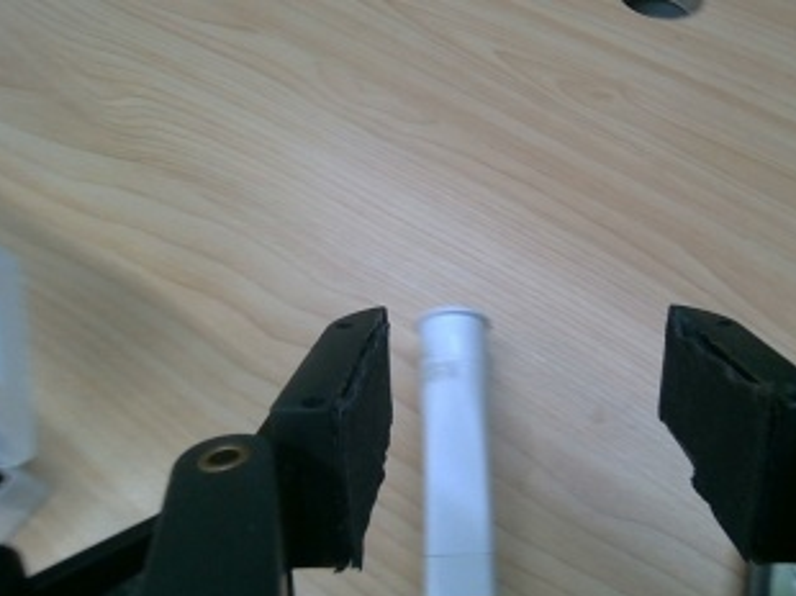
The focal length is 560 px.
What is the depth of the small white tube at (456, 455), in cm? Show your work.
True size ≈ 1.9 cm
Edges: (424, 456), (488, 455)
Size in the image = √((488 - 424)² + (456 - 455)²) = 64 px
Distance = focal length · true size / size in the image = 560 · 1.9 / 64 = 16.6 cm
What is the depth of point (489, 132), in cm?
26.3
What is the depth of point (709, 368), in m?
0.084
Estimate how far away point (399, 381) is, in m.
0.202
